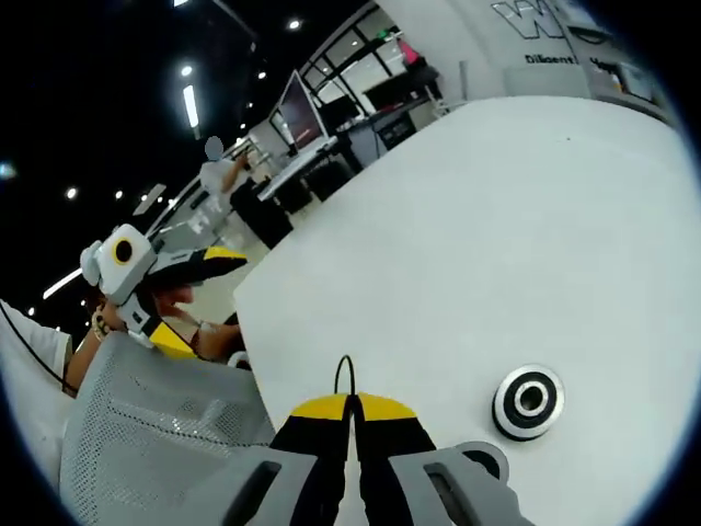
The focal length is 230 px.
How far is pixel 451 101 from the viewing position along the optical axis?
1.535 metres

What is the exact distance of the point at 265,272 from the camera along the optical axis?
43.3 centimetres

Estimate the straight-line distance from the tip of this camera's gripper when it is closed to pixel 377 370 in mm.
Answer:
45

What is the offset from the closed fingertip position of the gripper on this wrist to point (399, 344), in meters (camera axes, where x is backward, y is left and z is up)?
(-0.048, -0.032, 0.011)

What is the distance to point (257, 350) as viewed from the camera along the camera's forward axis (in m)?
0.268

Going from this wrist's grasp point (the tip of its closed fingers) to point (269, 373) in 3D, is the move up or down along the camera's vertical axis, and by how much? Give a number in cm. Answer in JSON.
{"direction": "down", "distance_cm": 4.1}

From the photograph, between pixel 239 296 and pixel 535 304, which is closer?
pixel 535 304

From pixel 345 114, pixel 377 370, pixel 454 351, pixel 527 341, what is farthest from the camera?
pixel 345 114

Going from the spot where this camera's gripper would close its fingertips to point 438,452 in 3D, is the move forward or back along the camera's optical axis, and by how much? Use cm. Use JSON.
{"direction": "back", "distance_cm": 7.4}

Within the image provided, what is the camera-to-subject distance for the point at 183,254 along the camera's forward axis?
206 mm

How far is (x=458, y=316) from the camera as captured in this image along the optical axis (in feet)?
0.529

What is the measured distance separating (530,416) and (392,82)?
3.221 m

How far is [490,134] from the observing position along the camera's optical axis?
36.0 cm

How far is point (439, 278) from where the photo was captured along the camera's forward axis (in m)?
0.196

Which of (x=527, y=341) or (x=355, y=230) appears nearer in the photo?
(x=527, y=341)

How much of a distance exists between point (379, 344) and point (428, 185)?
10.33 inches

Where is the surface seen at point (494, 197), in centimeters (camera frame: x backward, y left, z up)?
(-22.7, -16.8, 9.7)

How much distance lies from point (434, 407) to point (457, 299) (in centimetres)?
8.6

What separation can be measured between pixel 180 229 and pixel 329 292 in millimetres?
5581

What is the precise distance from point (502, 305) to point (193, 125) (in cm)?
395.7

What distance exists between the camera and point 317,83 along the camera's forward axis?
316.0cm

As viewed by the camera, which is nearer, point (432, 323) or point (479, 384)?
point (479, 384)

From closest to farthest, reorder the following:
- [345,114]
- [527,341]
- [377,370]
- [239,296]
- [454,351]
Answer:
[527,341] → [454,351] → [377,370] → [239,296] → [345,114]

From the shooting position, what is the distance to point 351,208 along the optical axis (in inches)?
16.44

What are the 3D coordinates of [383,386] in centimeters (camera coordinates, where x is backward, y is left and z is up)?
(-15.5, -2.2, -7.8)

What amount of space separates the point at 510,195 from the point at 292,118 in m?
0.734

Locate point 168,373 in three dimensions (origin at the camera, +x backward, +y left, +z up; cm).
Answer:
(-17.3, 19.8, -10.0)
